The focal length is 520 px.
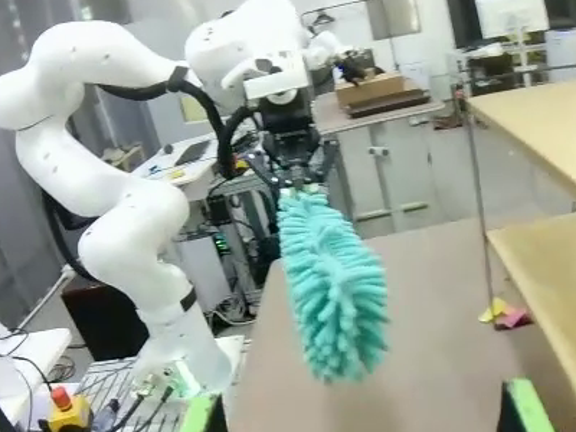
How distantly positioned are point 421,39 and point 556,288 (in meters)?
5.743

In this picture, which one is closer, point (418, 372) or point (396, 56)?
point (418, 372)

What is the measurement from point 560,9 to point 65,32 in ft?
20.153

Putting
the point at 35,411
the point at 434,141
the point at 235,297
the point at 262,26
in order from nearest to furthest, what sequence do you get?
the point at 262,26 → the point at 35,411 → the point at 235,297 → the point at 434,141

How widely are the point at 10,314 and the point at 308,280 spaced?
3.963m

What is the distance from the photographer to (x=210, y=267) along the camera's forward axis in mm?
2605

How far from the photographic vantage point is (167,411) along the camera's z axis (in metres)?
0.944

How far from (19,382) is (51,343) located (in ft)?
0.523

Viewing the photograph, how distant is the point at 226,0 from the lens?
5381 mm

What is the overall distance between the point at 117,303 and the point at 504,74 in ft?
13.119

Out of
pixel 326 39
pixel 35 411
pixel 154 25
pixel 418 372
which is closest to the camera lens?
pixel 418 372

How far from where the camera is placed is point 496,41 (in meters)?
4.843

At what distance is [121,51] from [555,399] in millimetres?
821

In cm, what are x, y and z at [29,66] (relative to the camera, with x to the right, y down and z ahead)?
(-45.2, -26.1, 80.2)

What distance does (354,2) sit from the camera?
547.6 cm

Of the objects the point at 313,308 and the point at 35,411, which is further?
the point at 35,411

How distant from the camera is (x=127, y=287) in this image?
875 millimetres

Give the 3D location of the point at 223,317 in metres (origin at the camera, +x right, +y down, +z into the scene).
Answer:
(-0.331, 0.511, 2.588)

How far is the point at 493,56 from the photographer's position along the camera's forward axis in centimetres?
450.3

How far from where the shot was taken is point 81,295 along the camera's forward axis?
2.339 metres

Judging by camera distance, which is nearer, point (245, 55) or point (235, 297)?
point (245, 55)

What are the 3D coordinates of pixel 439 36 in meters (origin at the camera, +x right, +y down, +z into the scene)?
(1.736, -2.129, 5.660)

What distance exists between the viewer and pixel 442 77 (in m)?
5.711
